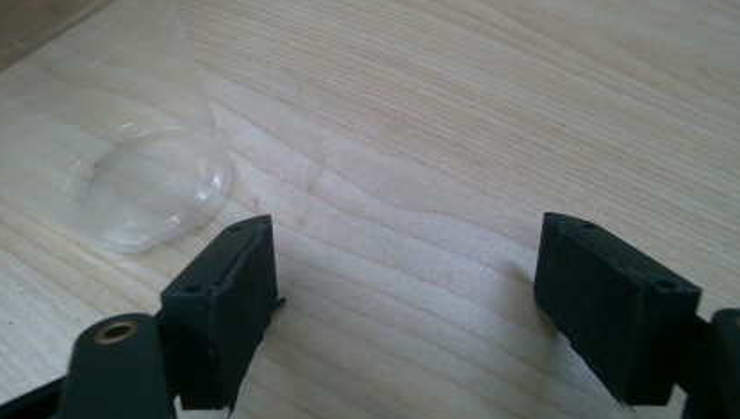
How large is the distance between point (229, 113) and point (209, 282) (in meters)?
0.091

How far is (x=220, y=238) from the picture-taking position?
0.079m

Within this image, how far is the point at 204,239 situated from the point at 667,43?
0.191 meters

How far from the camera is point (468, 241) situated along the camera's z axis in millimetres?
113

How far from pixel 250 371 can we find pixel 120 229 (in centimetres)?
5.9

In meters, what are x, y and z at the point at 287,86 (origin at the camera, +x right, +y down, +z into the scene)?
(-0.031, -0.046, 0.145)

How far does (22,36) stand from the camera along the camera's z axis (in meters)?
0.151

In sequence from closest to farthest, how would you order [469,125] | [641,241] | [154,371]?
[154,371], [641,241], [469,125]

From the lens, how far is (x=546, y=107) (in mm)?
139

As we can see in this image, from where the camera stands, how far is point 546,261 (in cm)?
8.5

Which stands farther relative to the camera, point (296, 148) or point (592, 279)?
point (296, 148)

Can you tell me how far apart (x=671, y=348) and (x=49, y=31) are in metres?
0.223

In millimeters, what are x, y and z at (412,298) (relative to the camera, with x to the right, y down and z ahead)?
(12, 24, 104)

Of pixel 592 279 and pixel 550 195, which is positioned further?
pixel 550 195

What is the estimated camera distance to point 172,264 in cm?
10.9

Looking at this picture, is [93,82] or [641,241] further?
[93,82]

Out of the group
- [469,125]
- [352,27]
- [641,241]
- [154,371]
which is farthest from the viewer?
[352,27]

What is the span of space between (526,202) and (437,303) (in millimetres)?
44

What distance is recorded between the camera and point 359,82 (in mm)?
146

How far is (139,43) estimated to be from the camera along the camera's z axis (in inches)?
6.21

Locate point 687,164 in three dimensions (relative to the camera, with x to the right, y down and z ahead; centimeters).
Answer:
(10.4, -1.5, 12.6)

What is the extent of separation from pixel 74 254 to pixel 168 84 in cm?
7.0

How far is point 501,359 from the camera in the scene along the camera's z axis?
0.317ft
